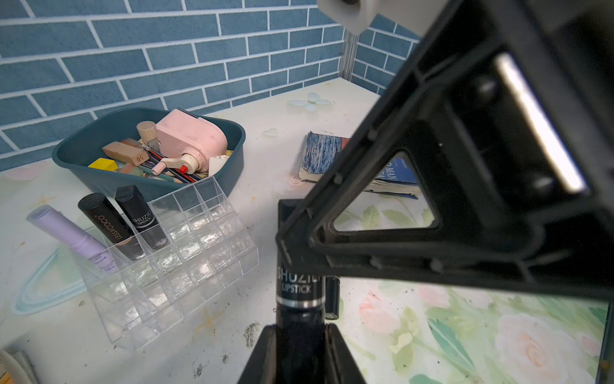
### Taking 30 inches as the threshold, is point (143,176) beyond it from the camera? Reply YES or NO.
NO

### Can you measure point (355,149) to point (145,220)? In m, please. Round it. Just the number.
0.26

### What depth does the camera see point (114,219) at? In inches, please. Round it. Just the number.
8

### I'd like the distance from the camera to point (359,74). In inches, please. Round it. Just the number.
28

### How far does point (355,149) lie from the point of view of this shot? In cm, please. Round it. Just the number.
6

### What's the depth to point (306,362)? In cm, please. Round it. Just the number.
7

